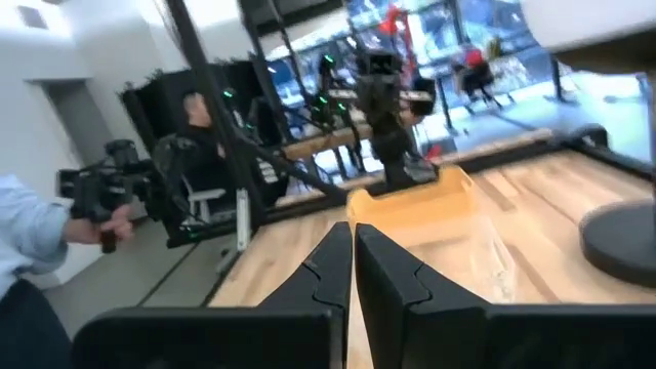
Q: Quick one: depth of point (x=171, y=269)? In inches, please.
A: 99.7
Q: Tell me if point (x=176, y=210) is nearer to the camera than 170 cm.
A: Yes
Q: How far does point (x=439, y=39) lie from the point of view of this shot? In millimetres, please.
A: 3450
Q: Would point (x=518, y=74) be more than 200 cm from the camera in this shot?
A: Yes
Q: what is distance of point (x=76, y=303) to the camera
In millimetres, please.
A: 2459
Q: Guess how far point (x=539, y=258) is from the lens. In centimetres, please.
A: 42.2
